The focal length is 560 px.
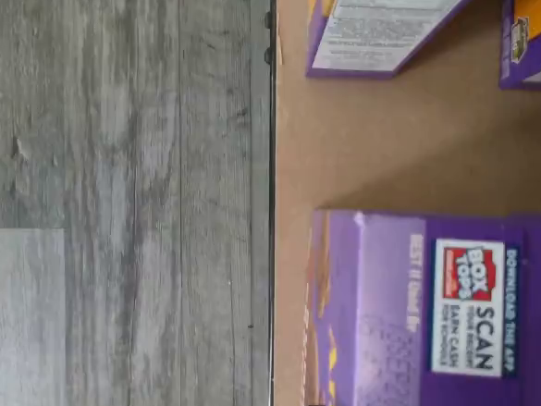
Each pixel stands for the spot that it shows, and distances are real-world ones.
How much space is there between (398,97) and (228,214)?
5.39 inches

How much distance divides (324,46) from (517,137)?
5.15 inches

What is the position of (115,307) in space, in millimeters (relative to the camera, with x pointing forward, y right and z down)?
(374, -104, 70)

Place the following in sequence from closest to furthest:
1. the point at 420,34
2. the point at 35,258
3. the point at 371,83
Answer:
the point at 420,34
the point at 371,83
the point at 35,258

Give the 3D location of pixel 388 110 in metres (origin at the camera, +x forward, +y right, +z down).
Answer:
(0.306, 0.065, -0.051)

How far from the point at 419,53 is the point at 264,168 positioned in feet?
0.411

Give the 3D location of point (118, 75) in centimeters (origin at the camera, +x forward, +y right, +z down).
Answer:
(37.4, -10.0, -8.4)

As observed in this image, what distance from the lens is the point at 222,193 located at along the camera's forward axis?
0.376m

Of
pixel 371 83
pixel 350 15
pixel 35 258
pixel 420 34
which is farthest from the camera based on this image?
pixel 35 258

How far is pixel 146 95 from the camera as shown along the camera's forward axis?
0.375 m

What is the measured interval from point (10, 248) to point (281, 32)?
0.739 feet

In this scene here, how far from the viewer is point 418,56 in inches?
12.02

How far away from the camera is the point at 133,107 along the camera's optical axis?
374mm

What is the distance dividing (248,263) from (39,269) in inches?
5.42

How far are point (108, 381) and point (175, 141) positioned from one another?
166 mm

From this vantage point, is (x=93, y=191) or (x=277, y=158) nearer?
(x=277, y=158)

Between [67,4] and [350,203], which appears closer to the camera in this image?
[350,203]

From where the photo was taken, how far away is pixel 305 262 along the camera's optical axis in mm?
306

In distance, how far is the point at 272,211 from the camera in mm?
344

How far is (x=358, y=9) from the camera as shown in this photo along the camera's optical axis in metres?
0.197

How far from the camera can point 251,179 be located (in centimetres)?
37.6

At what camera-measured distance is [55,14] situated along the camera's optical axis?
1.224 ft

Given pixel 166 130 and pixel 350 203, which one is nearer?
pixel 350 203
